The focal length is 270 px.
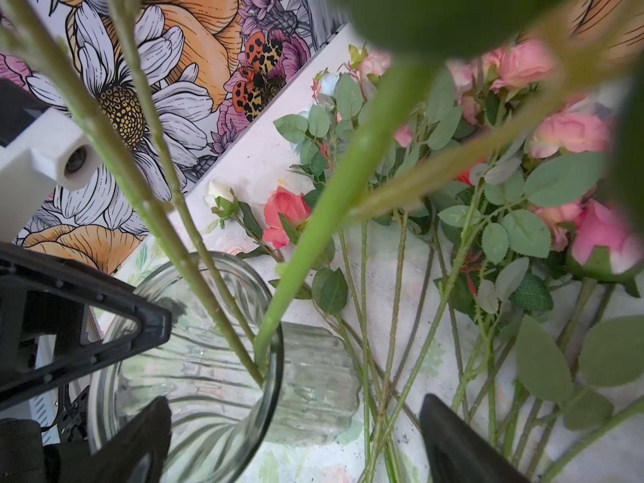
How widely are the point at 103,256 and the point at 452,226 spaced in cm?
58.2

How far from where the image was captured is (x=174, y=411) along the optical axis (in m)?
0.124

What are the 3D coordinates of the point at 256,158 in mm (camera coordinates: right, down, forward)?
(-115, -133, 464)

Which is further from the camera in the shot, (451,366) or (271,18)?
(271,18)

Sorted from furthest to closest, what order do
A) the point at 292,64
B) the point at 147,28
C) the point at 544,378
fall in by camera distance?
the point at 292,64 > the point at 147,28 > the point at 544,378

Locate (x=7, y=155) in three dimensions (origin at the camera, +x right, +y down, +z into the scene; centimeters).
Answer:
(-15.4, -4.0, 11.8)

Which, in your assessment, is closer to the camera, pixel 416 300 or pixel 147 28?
pixel 416 300

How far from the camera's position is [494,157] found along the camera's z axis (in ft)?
0.865

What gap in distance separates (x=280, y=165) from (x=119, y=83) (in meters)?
0.265

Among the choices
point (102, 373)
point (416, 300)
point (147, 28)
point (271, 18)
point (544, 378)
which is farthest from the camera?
point (271, 18)

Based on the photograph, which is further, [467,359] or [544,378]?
[467,359]

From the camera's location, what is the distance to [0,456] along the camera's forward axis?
0.210 meters

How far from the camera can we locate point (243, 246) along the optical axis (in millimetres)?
391

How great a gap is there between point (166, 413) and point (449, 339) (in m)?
0.264

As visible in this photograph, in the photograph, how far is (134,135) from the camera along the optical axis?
0.430 meters

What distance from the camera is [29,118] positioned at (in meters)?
0.127

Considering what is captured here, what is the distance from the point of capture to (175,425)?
0.118 meters

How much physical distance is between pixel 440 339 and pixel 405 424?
82mm

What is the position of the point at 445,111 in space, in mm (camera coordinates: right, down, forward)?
(114, -113, 273)

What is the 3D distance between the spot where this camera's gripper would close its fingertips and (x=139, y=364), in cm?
9.3

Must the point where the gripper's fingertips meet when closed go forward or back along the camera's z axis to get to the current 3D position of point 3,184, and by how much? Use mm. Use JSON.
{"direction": "forward", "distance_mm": 26}

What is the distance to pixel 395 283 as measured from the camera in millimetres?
314

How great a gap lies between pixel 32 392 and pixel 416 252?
0.325 meters

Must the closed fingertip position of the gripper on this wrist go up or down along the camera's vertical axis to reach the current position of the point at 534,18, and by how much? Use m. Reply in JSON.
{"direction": "up", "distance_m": 0.079}

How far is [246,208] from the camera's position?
15.56 inches

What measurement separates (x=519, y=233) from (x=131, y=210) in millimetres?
579

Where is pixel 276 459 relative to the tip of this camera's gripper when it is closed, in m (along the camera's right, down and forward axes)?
(-0.038, 0.155, 0.174)
